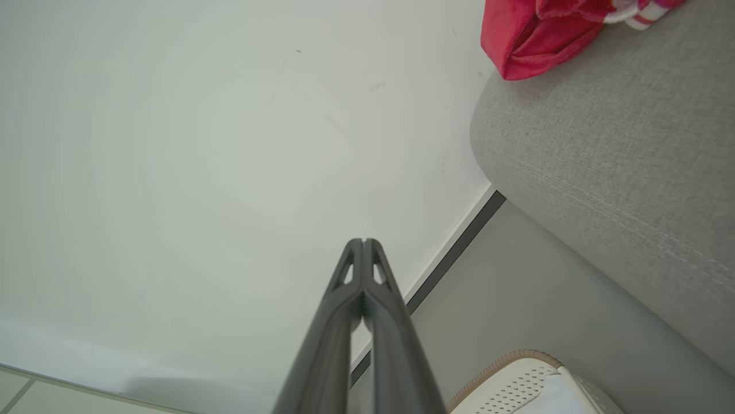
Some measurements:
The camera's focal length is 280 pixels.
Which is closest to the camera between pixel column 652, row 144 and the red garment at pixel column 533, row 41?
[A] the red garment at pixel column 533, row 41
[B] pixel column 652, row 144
[B] pixel column 652, row 144

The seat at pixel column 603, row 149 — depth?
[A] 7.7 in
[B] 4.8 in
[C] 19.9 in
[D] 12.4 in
[A] 7.7 in

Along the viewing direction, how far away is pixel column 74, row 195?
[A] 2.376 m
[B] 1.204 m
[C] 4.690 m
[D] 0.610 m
[D] 0.610 m

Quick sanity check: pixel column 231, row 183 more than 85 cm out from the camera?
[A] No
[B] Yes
[A] No

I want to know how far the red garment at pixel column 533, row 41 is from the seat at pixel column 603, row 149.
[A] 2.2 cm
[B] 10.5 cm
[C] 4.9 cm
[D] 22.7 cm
[B] 10.5 cm

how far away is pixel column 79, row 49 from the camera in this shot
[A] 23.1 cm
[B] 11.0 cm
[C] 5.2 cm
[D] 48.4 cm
[D] 48.4 cm

